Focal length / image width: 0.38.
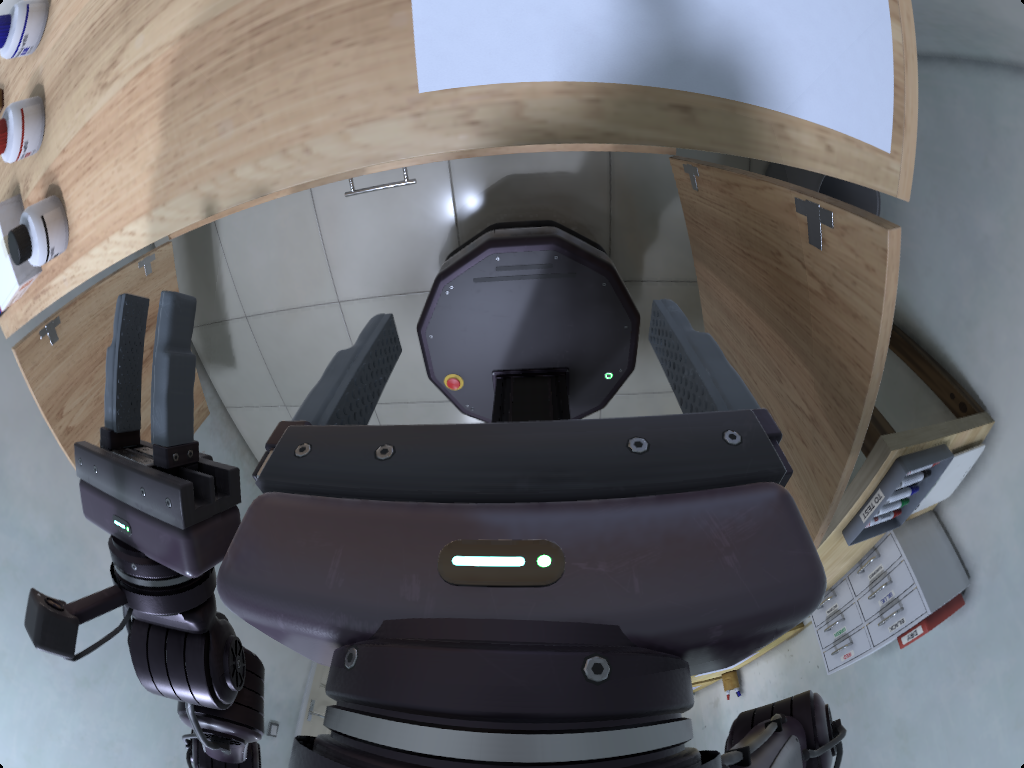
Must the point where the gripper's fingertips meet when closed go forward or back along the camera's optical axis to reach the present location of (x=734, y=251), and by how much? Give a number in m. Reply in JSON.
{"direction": "forward", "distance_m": 0.316}

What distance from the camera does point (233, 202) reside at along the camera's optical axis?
0.580 feet

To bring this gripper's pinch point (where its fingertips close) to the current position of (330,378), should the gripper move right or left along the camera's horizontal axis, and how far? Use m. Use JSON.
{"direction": "left", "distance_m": 0.066}

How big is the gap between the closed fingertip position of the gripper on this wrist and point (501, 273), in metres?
0.630

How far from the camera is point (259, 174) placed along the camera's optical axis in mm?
169

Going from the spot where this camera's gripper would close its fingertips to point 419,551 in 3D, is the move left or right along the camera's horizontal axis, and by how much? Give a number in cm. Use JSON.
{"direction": "left", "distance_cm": 1.9}

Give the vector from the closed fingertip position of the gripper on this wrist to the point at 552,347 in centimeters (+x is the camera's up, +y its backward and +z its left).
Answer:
(5.6, -69.6, -8.7)

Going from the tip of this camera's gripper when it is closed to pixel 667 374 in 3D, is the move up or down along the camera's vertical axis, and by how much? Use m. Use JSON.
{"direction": "down", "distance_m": 0.022}

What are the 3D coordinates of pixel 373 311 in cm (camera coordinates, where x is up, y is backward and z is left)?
(22.0, -110.2, 42.1)

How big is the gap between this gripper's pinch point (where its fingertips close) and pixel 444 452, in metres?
0.098

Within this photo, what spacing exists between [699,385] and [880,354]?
0.287 m

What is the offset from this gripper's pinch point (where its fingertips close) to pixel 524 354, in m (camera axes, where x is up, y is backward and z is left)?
(0.041, -0.710, -0.024)

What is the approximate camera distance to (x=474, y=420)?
4.412 ft

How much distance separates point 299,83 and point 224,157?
6.8 centimetres

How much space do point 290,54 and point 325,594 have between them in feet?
0.795

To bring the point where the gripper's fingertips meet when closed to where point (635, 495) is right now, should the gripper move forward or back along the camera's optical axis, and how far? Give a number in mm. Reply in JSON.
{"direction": "back", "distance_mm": 98}

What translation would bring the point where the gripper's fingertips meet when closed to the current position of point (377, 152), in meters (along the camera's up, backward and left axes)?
(0.095, -0.005, 0.075)

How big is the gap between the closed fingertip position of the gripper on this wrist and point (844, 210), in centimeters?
29.5

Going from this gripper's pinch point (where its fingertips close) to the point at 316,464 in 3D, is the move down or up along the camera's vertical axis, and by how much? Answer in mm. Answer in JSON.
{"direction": "down", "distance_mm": 43}

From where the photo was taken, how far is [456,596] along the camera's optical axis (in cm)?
4.9
